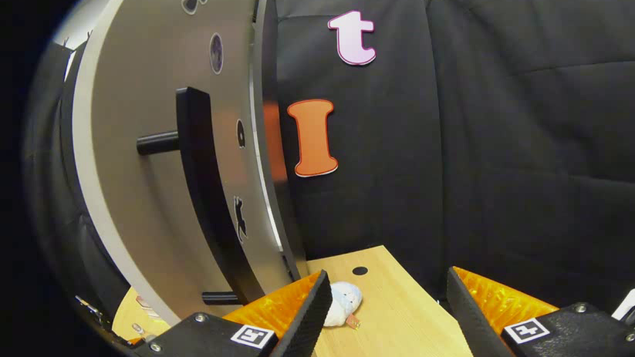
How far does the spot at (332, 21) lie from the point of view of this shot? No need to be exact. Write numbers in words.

Eighty-four centimetres

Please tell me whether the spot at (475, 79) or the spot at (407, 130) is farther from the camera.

The spot at (407, 130)

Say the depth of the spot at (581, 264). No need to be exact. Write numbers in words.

Thirty-six centimetres

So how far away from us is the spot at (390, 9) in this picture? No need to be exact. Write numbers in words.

Eighty-five centimetres

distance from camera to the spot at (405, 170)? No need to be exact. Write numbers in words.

One hundred centimetres

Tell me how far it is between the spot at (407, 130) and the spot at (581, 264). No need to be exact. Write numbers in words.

Ninety centimetres

